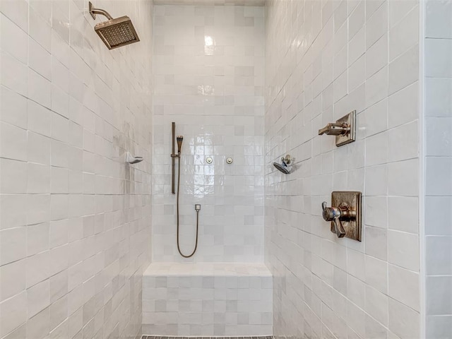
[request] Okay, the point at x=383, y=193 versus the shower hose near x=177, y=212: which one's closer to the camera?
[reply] That's the point at x=383, y=193.
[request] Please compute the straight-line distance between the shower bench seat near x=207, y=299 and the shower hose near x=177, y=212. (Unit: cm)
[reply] 75.8 centimeters or so.
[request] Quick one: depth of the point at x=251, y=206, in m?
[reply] 4.079 meters.
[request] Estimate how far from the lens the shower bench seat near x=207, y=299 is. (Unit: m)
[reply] The shower bench seat near x=207, y=299 sits about 3.669 meters away.
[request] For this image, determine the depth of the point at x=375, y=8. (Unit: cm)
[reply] Its depth is about 209.7 centimeters.
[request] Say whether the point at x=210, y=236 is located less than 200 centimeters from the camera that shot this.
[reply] No
